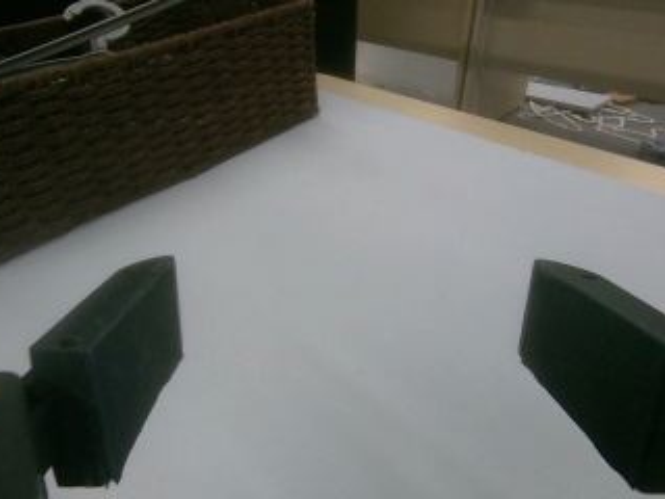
Depth-wise, the surface at (36, 171) or the surface at (244, 329): which comes first?
A. the surface at (36, 171)
B. the surface at (244, 329)
B.
depth check: the surface at (612, 96) beyond the surface at (595, 67)?
A. No
B. Yes
B.
How far do you reckon the surface at (237, 225) is from the surface at (244, 329) (inches)? No need to be exact.
4 in.
Depth estimate for the surface at (237, 225), please.
A. 14 in
B. 10 in
A.
In terms of distance from the camera, does the surface at (273, 215) exceed the surface at (427, 427)?
A. No
B. Yes
B.
